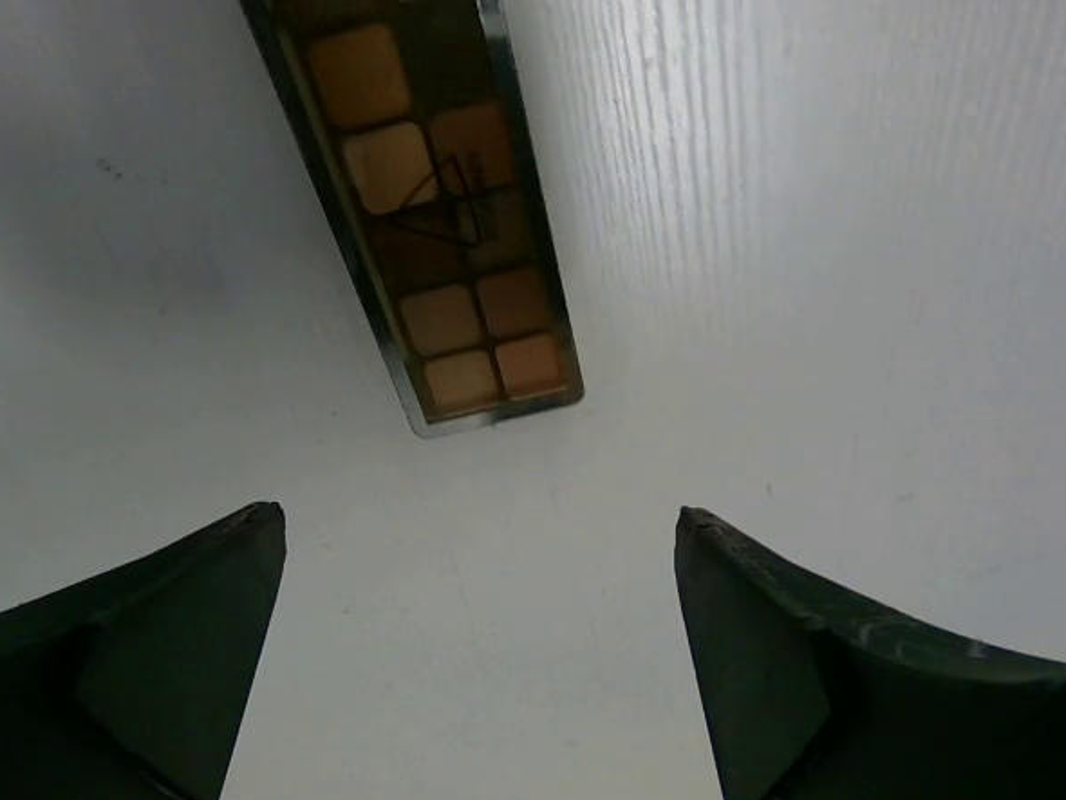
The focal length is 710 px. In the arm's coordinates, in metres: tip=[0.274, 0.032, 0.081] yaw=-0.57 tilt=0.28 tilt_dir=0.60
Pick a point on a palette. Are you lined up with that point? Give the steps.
Palette: pixel (396, 89)
Going straight down, the gripper lands at: (459, 363)
Gap right in the picture ≈ -0.012 m
Gap up in the picture ≈ 0.072 m
Picture right, in the arm's axes = (cos(yaw), sin(yaw)) = (cos(-0.57), sin(-0.57)) = (0.842, -0.540)
Picture up, in the arm's axes = (-sin(yaw), cos(yaw)) = (0.540, 0.842)
Move = gap right × picture right + gap up × picture up = -0.012 × (0.842, -0.540) + 0.072 × (0.540, 0.842) = (0.029, 0.067) m
Goal = tip + move = (0.274, 0.032) + (0.029, 0.067) = (0.303, 0.099) m
Length of the move = √(0.029² + 0.067²) = 0.073 m
Lined up (within 0.02 m)? 0.073 ≥ 0.02, so no
